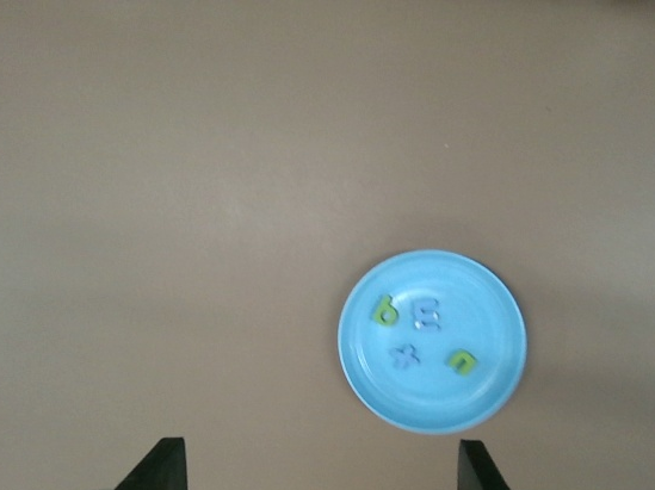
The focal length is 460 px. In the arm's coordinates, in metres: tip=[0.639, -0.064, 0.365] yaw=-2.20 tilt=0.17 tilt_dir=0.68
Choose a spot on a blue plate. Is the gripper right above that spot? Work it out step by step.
Blue plate: at (433, 342)
Where the gripper would land: (396, 331)
Offset right in the image ≈ 0.041 m
Offset up in the image ≈ -0.012 m
Image right, in the arm's axes = (cos(yaw), sin(yaw)) = (cos(-2.20), sin(-2.20)) = (-0.589, -0.808)
Image up, in the arm's axes = (-sin(yaw), cos(yaw)) = (0.808, -0.589)
Move = offset right × image right + offset up × image up = 0.041 × (-0.589, -0.808) + (-0.012) × (0.808, -0.589) = (-0.034, -0.026) m
Goal = tip + move = (0.639, -0.064) + (-0.034, -0.026) = (0.605, -0.090) m
Distance to move = √((-0.034)² + (-0.026)²) = 0.043 m
Lined up (within 0.02 m)? 0.043 ≥ 0.02, so no
